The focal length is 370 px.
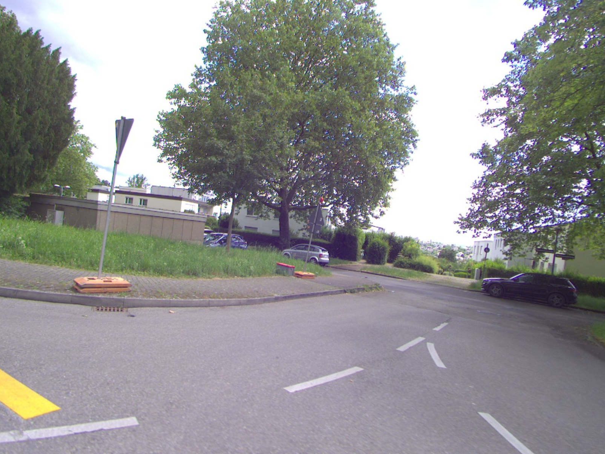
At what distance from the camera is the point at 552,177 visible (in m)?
18.8

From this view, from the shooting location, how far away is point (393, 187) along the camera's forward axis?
112 ft

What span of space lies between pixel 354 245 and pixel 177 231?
21.2 m

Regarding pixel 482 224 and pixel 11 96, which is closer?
pixel 11 96

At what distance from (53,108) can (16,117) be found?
1715mm

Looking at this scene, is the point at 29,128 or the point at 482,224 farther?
the point at 482,224

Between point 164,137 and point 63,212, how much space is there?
13.4m

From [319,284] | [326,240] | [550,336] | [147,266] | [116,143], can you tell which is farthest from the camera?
[326,240]

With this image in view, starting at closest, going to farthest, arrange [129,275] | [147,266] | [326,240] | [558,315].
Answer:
[129,275], [147,266], [558,315], [326,240]

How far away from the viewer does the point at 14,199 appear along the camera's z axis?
1734 cm

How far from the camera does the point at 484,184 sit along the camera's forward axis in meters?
25.3

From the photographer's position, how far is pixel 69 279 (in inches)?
276

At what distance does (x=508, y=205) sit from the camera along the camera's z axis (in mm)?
22311

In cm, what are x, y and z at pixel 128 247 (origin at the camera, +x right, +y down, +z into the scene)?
(-478, 53, 1019)

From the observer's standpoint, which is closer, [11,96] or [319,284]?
[319,284]

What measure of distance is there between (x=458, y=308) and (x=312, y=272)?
5.78m

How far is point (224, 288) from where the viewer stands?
29.2 feet

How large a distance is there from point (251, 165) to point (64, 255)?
7846 mm

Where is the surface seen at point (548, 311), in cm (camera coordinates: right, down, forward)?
(1150, 379, 1751)

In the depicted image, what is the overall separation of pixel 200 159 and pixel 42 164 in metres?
8.10

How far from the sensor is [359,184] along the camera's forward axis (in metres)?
29.5

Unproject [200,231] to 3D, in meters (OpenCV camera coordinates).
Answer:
(-5.54, 0.23, 20.14)

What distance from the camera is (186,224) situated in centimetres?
1928
